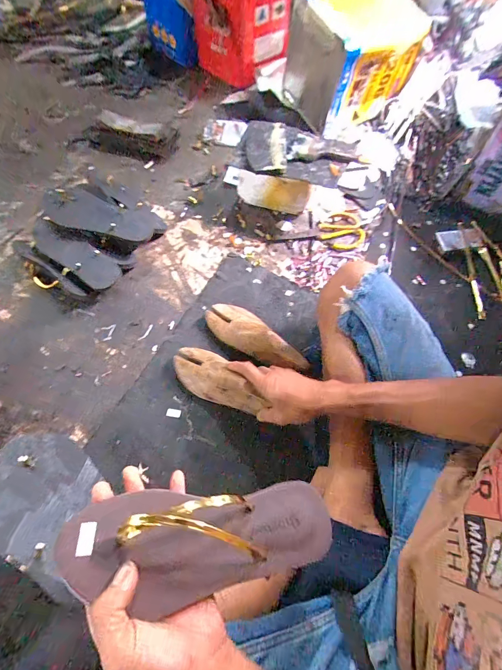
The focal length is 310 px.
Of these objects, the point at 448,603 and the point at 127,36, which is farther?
the point at 127,36

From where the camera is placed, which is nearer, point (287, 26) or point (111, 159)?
point (111, 159)

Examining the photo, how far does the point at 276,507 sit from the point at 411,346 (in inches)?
12.70

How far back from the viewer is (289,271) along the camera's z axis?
28.86 inches

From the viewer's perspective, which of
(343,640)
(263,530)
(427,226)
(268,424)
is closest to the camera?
(263,530)

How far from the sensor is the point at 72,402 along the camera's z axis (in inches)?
23.93

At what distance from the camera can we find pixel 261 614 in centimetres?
38.3

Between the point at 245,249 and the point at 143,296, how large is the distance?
26.3 cm

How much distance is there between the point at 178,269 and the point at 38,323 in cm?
32.0

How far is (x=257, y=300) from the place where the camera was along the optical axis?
27.07 inches

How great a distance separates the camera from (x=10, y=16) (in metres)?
1.180

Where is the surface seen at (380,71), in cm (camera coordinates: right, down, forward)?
(38.1, -77.2, 91.9)

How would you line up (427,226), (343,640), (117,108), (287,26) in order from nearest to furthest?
(343,640) → (427,226) → (287,26) → (117,108)

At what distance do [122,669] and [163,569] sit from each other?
0.062 m

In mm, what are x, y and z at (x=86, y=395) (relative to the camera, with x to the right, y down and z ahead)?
(-323, 120, 614)

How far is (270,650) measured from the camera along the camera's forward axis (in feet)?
1.160

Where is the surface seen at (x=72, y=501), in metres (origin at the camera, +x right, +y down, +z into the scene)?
(-0.264, 0.246, 0.464)

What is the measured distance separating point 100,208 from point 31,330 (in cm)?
30.2

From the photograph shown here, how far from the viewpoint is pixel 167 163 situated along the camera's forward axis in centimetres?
88.0

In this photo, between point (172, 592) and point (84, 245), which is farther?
point (84, 245)

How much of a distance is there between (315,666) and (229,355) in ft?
1.456

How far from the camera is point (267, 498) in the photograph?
0.321 metres

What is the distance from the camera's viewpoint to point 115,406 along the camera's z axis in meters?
0.600
